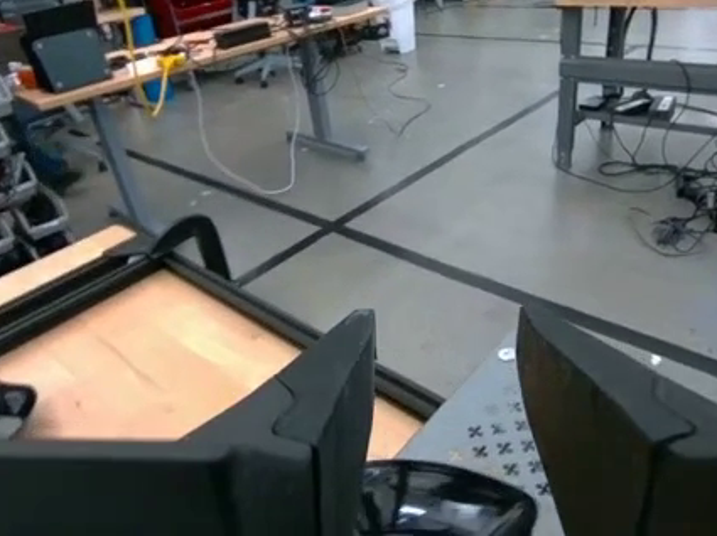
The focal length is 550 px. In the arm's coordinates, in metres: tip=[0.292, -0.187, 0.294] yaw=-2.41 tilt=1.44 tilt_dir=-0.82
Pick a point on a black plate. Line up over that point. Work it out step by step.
Black plate: pixel (427, 501)
Spot straight below the gripper: below the image
Offset right in the image ≈ -0.012 m
Offset up in the image ≈ 0.046 m
Image right, in the arm's axes = (cos(yaw), sin(yaw)) = (cos(-2.41), sin(-2.41)) = (-0.744, -0.668)
Image up, in the arm's axes = (-sin(yaw), cos(yaw)) = (0.668, -0.744)
Move = offset right * image right + offset up * image up = -0.012 * (-0.744, -0.668) + 0.046 * (0.668, -0.744) = (0.040, -0.026) m
Target = tip + move = (0.292, -0.187) + (0.040, -0.026) = (0.332, -0.213) m
Length of the move = sqrt(0.040^2 + (-0.026)^2) = 0.048 m
Lined up before the move (within 0.02 m)? 0.048 >= 0.02, so no
